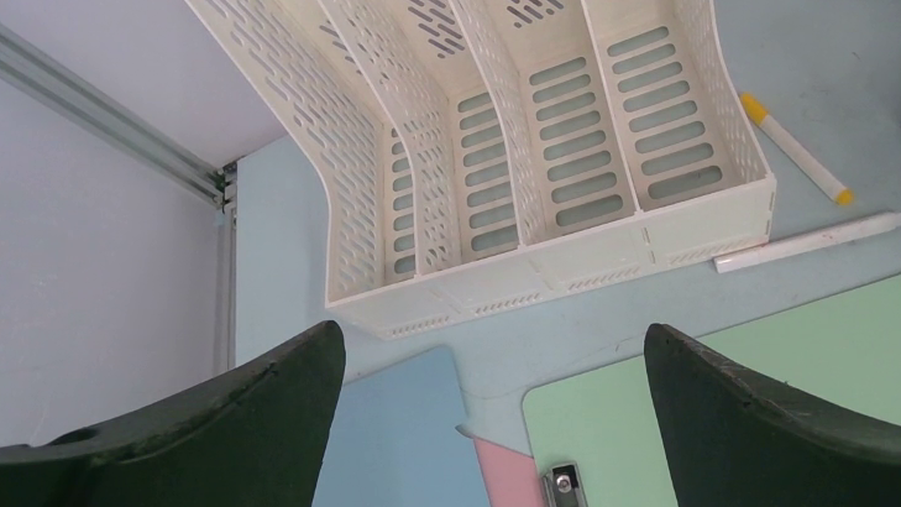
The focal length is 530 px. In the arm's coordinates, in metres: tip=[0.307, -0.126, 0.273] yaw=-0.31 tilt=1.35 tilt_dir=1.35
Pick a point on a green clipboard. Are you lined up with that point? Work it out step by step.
Green clipboard: pixel (899, 349)
Spot straight below the gripper: (630, 450)
Gap right in the picture ~ 0.175 m
Gap up in the picture ~ 0.052 m
Picture right, in the arm's axes = (cos(yaw), sin(yaw)) = (cos(-0.31), sin(-0.31)) = (0.952, -0.305)
Picture up, in the arm's axes = (-sin(yaw), cos(yaw)) = (0.305, 0.952)
Move = gap right * picture right + gap up * picture up = 0.175 * (0.952, -0.305) + 0.052 * (0.305, 0.952) = (0.182, -0.004) m
Goal = tip + move = (0.307, -0.126) + (0.182, -0.004) = (0.489, -0.130) m
Distance to move = sqrt(0.182**2 + (-0.004)**2) = 0.182 m
Lined up (within 0.02 m)? 0.182 >= 0.02, so no
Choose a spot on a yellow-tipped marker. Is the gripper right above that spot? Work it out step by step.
Yellow-tipped marker: pixel (818, 173)
Spot straight below the gripper: (630, 450)
Gap right in the picture ~ 0.160 m
Gap up in the picture ~ 0.186 m
Picture right, in the arm's axes = (cos(yaw), sin(yaw)) = (cos(-0.31), sin(-0.31)) = (0.952, -0.305)
Picture up, in the arm's axes = (-sin(yaw), cos(yaw)) = (0.305, 0.952)
Move = gap right * picture right + gap up * picture up = 0.160 * (0.952, -0.305) + 0.186 * (0.305, 0.952) = (0.209, 0.128) m
Goal = tip + move = (0.307, -0.126) + (0.209, 0.128) = (0.516, 0.002) m
Distance to move = sqrt(0.209**2 + 0.128**2) = 0.245 m
Lined up (within 0.02 m)? 0.245 >= 0.02, so no
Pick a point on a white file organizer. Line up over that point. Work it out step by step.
White file organizer: pixel (506, 105)
Spot straight below the gripper: (630, 450)
Gap right in the picture ~ -0.060 m
Gap up in the picture ~ 0.266 m
Picture right, in the arm's axes = (cos(yaw), sin(yaw)) = (cos(-0.31), sin(-0.31)) = (0.952, -0.305)
Picture up, in the arm's axes = (-sin(yaw), cos(yaw)) = (0.305, 0.952)
Move = gap right * picture right + gap up * picture up = -0.060 * (0.952, -0.305) + 0.266 * (0.305, 0.952) = (0.024, 0.272) m
Goal = tip + move = (0.307, -0.126) + (0.024, 0.272) = (0.331, 0.146) m
Distance to move = sqrt(0.024**2 + 0.272**2) = 0.273 m
Lined up before moving (within 0.02 m)? 0.273 >= 0.02, so no
